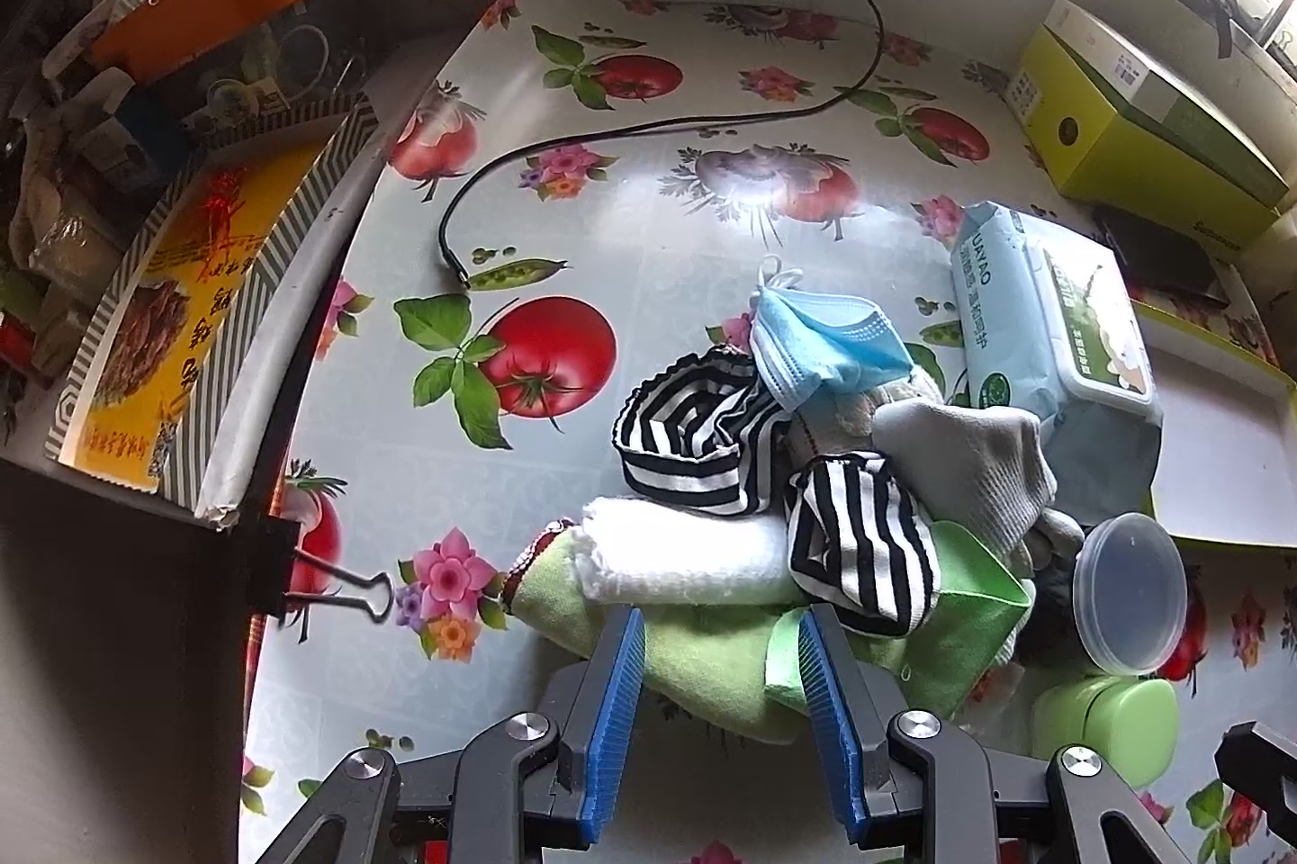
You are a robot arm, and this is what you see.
Of the pair the green cloth and the binder clip, the one farther out is the binder clip.
Width-wise, the white towel comes in at 3.1 cm.
The longest side of the white towel is approximately 7.3 cm.
Between the grey sock and the blue face mask, the greater distance from the camera belongs to the blue face mask.
